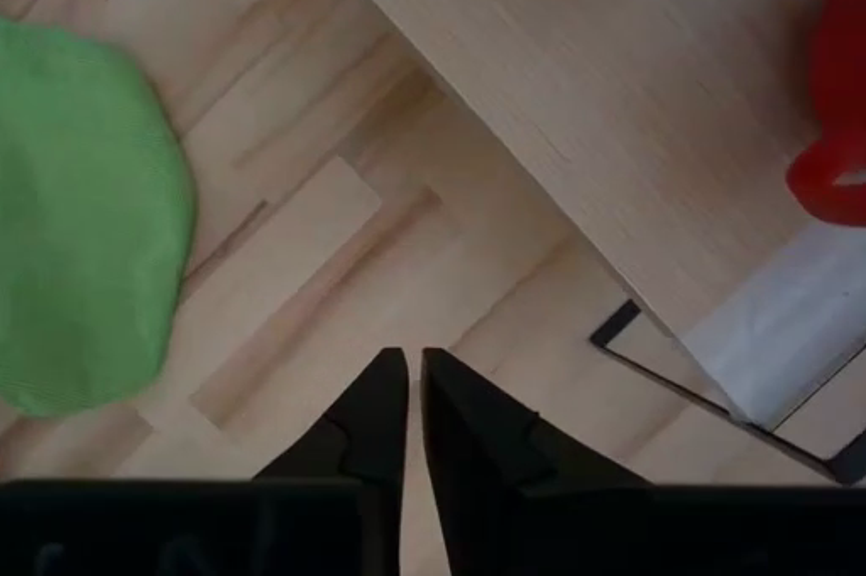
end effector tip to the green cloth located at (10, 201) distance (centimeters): 30
